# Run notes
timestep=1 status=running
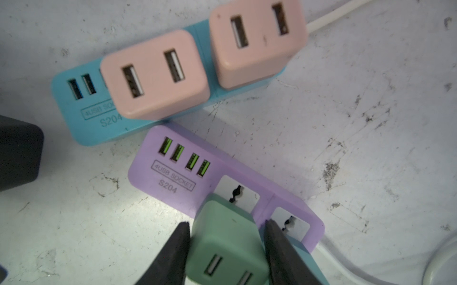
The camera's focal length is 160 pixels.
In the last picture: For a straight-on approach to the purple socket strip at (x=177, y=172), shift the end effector 3.4 centimetres to the left and 1.3 centimetres up.
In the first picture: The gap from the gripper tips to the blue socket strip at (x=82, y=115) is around 11.7 centimetres.
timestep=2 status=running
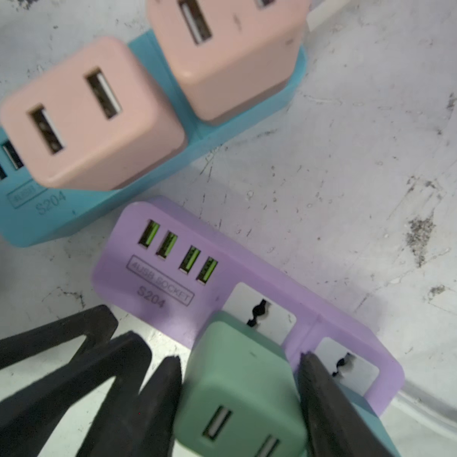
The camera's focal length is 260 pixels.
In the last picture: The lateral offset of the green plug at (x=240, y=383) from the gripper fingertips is 0.2 centimetres to the right.
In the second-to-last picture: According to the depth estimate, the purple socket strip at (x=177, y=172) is 11.9 centimetres from the camera.
